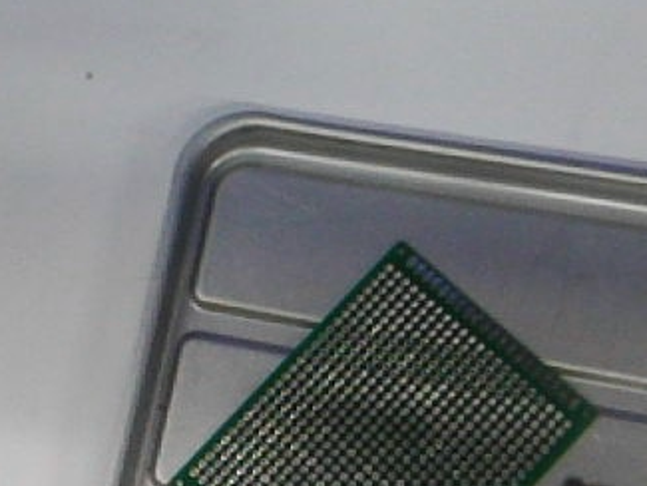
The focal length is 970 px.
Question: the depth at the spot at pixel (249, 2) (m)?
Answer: around 0.252 meters

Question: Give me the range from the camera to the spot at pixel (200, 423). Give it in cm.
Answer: around 22.1 centimeters

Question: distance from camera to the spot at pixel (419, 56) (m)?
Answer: around 0.246 meters

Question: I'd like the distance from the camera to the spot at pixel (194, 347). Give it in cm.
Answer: around 22.5 centimeters

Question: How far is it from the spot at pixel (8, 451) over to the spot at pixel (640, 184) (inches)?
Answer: around 6.2 inches

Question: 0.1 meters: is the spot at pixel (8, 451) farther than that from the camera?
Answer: yep

